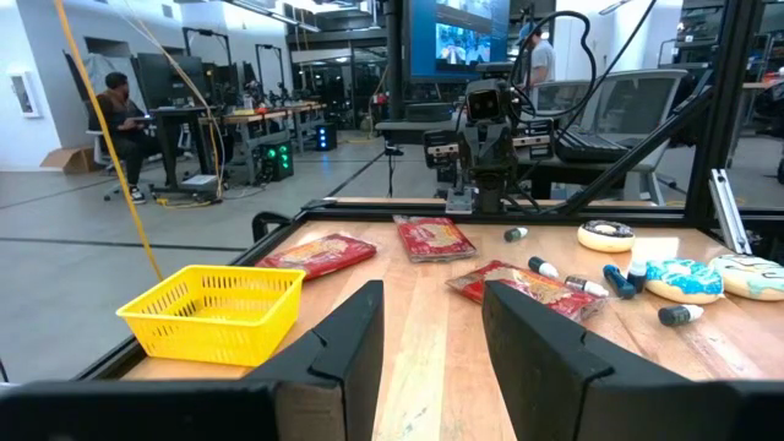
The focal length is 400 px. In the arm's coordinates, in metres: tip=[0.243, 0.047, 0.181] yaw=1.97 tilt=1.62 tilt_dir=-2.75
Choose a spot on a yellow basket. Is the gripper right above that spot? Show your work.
Yellow basket: at (224, 326)
Spot straight below the gripper: below the image
Error right in the image ≈ -0.171 m
Error up in the image ≈ 0.213 m
Image right, in the arm's axes = (cos(yaw), sin(yaw)) = (cos(1.97), sin(1.97)) = (-0.389, 0.921)
Image up, in the arm's axes = (-sin(yaw), cos(yaw)) = (-0.921, -0.389)
Move = error right × image right + error up × image up = -0.171 × (-0.389, 0.921) + 0.213 × (-0.921, -0.389) = (-0.130, -0.240) m
New position = tip + move = (0.243, 0.047) + (-0.130, -0.240) = (0.113, -0.193) m
Distance to move = √((-0.130)² + (-0.240)²) = 0.273 m
Lined up (within 0.02 m)? 0.273 ≥ 0.02, so no
